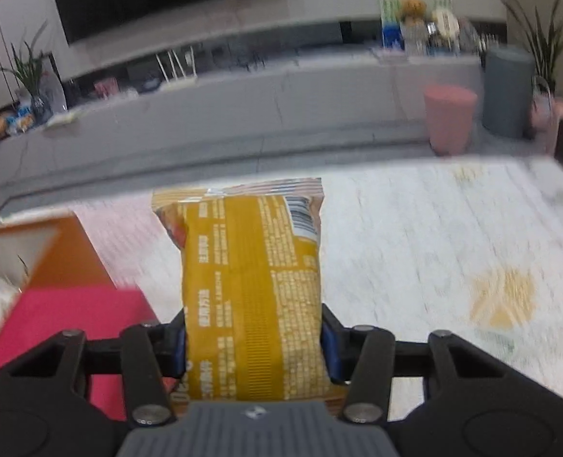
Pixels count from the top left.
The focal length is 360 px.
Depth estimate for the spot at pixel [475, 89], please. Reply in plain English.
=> From the viewpoint of this photo, the spot at pixel [475, 89] is 1.48 m away.
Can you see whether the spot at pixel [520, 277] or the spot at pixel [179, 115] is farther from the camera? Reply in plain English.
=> Between the spot at pixel [520, 277] and the spot at pixel [179, 115], the greater distance from the camera belongs to the spot at pixel [179, 115].
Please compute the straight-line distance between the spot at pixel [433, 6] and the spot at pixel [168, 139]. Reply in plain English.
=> In the real scene, the spot at pixel [433, 6] and the spot at pixel [168, 139] are separated by 1.52 m, point to point.
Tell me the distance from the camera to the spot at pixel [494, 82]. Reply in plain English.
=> In camera coordinates, the spot at pixel [494, 82] has a depth of 1.31 m.
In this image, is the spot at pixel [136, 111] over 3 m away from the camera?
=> Nope.
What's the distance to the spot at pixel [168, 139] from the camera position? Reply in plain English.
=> The spot at pixel [168, 139] sits 1.74 m from the camera.
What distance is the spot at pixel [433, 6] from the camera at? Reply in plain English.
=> From the lens, the spot at pixel [433, 6] is about 1.44 m away.
